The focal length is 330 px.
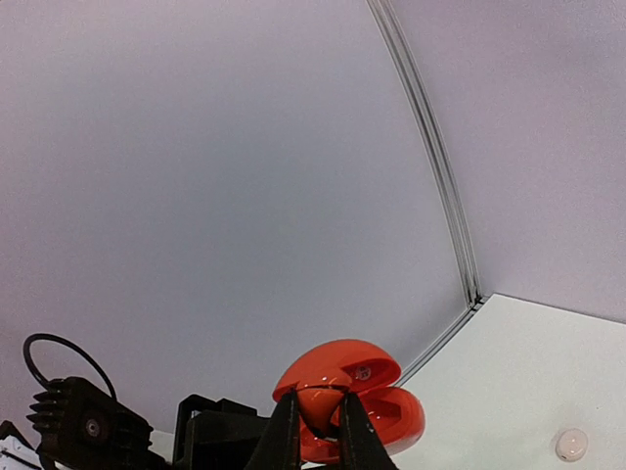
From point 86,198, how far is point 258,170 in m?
0.262

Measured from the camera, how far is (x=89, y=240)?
391 millimetres

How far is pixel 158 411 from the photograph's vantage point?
0.448 metres

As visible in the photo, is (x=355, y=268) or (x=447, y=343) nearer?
(x=355, y=268)

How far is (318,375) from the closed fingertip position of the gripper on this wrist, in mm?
11

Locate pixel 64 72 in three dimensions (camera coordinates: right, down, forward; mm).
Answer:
(-357, -229, 344)

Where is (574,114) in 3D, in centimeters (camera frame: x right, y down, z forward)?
(40.9, -18.8, 39.0)

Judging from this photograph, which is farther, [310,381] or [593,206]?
[593,206]

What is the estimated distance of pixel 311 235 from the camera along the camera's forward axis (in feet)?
1.826

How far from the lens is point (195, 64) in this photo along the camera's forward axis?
0.438 metres

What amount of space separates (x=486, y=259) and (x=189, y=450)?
0.739 m

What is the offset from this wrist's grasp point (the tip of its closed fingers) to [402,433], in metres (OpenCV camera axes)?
(0.028, 0.013, 0.001)

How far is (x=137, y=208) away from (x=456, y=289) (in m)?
0.706

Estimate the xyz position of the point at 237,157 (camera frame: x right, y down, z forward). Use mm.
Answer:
(-116, -115, 485)

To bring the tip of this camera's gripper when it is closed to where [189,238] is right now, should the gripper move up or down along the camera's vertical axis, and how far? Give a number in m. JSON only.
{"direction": "up", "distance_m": 0.046}

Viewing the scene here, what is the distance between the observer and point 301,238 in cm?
54.9

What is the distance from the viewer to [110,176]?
1.307 feet

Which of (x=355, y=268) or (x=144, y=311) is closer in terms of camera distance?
(x=144, y=311)

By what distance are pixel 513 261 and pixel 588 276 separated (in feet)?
0.591

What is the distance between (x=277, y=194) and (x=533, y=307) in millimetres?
594

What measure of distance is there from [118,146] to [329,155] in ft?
1.110

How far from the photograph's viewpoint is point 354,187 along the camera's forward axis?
1.940ft

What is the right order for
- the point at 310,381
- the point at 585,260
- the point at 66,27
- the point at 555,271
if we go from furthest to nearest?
the point at 555,271 → the point at 585,260 → the point at 66,27 → the point at 310,381

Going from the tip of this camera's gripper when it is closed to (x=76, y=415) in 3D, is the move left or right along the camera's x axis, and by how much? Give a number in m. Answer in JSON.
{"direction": "left", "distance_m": 0.091}

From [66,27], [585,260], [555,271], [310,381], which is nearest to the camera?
[310,381]

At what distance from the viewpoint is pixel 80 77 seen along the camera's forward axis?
358 millimetres

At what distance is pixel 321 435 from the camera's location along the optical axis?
0.091 meters
